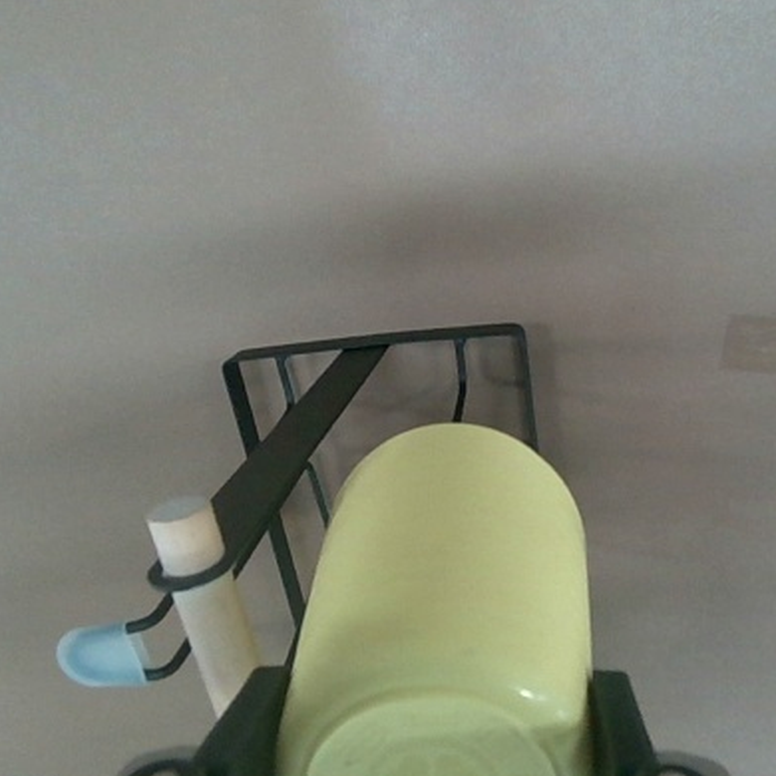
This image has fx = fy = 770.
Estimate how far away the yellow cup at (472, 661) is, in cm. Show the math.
Real span: about 5.7 cm
Edge pixels: (293, 667), (592, 657)
Span in the image = sqrt((592 - 293)^2 + (667 - 657)^2) = 299 px
Depth = focal length * real span / span in the image = 770 * 5.7 / 299 = 14.7 cm
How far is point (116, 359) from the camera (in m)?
0.346
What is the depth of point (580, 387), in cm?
32.9
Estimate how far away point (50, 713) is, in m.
0.438
